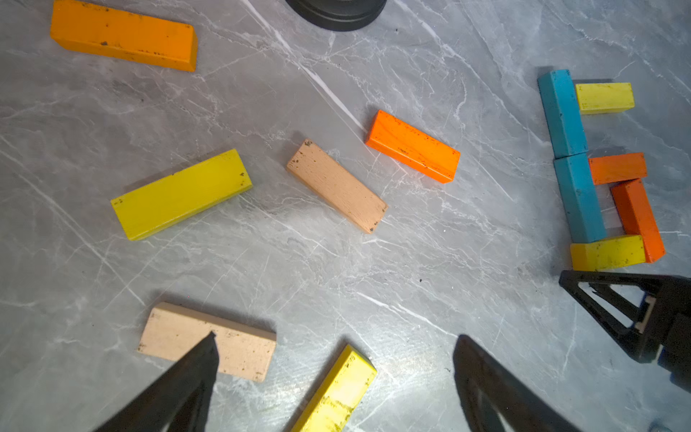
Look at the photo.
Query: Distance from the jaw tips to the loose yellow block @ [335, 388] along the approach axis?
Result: The loose yellow block @ [335, 388] is 5 cm ahead.
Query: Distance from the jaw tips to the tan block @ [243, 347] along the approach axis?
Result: The tan block @ [243, 347] is 5 cm ahead.
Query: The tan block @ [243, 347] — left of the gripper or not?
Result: Yes.
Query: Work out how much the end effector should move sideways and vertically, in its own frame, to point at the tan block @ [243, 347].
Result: The alignment correction needed for the tan block @ [243, 347] in the gripper frame is 7 cm left and 8 cm down.
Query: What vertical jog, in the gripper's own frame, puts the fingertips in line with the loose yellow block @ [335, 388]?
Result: In the gripper frame, the vertical correction needed to align with the loose yellow block @ [335, 388] is 11 cm down.
